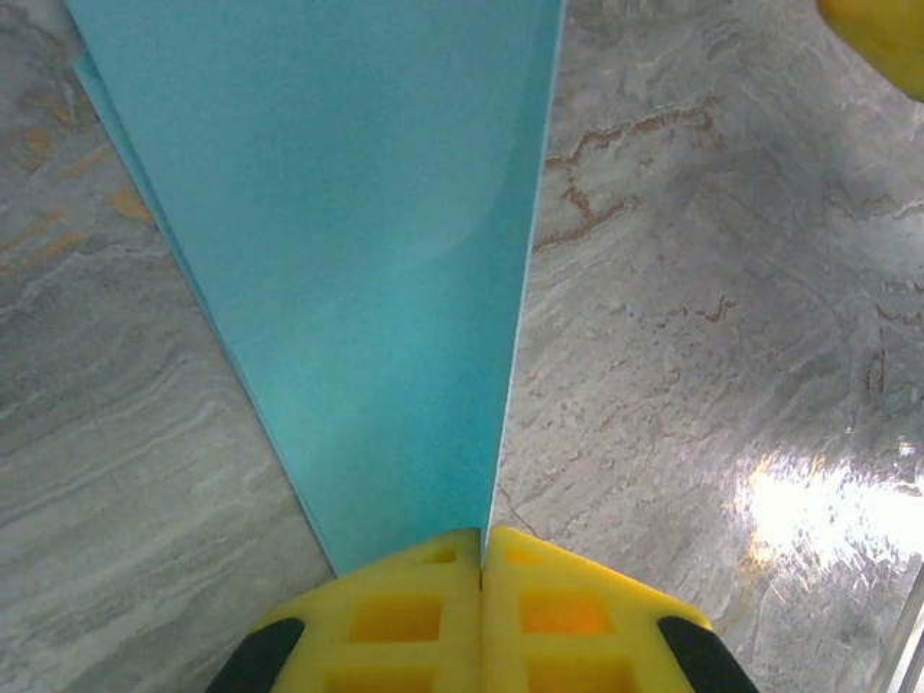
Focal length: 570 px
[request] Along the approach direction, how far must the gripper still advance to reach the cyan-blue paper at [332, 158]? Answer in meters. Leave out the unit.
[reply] 0.03
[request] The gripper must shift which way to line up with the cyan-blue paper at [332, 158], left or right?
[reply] left
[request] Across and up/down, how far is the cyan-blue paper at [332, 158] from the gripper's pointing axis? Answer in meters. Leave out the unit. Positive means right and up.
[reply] (-0.02, 0.06)
